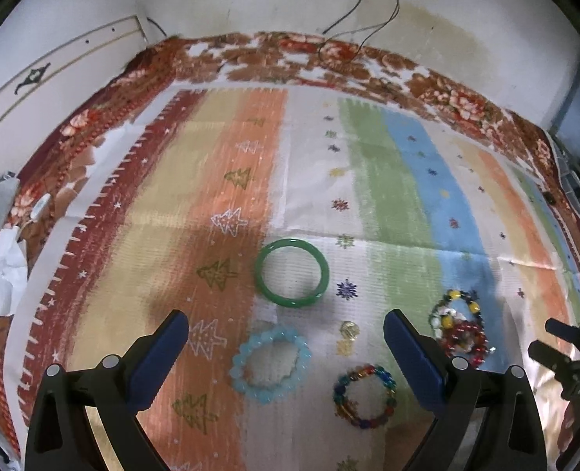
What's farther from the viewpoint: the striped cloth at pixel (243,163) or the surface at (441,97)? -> surface at (441,97)
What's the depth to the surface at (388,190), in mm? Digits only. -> 334
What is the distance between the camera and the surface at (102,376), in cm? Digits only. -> 5.1
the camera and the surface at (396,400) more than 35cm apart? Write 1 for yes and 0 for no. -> 0
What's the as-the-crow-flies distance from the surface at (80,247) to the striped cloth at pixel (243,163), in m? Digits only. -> 0.255
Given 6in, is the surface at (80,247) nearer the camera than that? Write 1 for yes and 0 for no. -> 0
